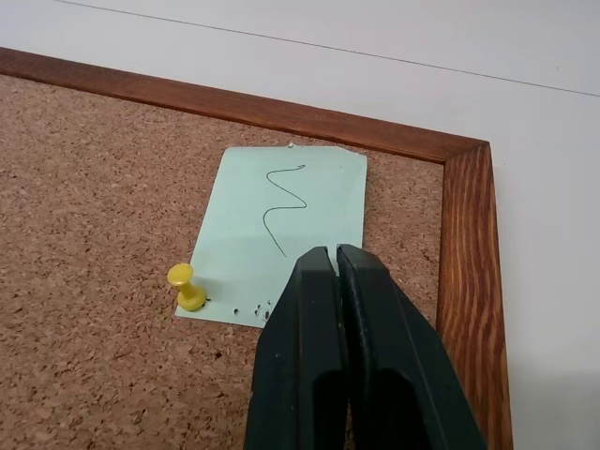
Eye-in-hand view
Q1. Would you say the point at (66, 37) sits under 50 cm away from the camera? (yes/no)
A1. Yes

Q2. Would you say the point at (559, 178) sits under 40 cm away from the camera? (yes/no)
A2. Yes

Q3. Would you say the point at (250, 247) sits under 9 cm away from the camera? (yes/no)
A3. No

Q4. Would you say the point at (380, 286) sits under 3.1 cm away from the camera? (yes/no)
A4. No

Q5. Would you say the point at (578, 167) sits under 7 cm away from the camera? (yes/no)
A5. No

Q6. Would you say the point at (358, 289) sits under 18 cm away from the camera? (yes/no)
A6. Yes

